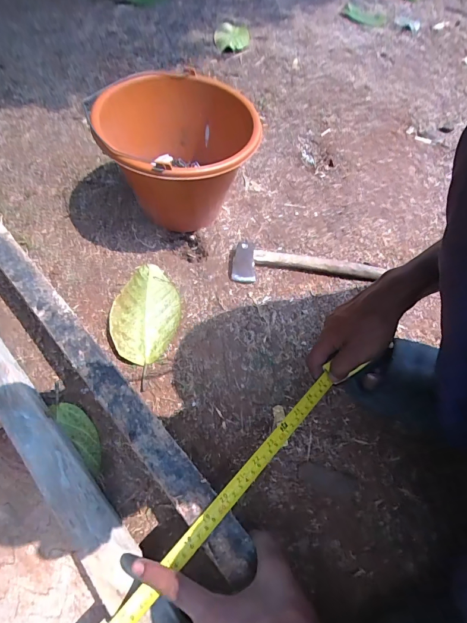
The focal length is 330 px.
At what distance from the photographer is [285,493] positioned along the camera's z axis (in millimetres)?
405

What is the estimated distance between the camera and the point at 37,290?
0.449 meters

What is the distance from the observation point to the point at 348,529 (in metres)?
0.390

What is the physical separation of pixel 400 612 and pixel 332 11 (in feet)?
5.402

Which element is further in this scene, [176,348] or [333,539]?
[176,348]

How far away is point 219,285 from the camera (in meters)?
0.558

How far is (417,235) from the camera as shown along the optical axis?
2.162 feet

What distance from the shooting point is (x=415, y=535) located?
39.1cm

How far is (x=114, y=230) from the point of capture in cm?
60.2

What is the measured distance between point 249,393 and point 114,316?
0.755 ft

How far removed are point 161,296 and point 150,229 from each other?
0.154 metres

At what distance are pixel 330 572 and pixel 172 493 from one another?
7.79 inches

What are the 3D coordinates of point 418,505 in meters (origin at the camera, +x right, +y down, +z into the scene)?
(0.227, 0.238, 0.410)

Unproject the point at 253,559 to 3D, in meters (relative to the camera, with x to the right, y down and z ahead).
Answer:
(0.019, 0.236, 0.318)

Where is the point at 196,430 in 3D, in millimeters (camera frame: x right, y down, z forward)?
(-48, 156, 440)

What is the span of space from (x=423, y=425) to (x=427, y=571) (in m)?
0.165

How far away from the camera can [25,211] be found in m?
0.607

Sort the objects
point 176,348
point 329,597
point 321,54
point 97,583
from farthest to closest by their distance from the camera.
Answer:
1. point 321,54
2. point 176,348
3. point 329,597
4. point 97,583

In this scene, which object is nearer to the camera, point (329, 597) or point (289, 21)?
point (329, 597)

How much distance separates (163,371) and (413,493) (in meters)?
0.360

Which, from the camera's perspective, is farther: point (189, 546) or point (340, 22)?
point (340, 22)

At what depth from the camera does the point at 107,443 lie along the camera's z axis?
43.4 centimetres

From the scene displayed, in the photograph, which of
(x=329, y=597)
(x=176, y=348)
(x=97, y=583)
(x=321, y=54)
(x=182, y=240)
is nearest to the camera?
(x=97, y=583)
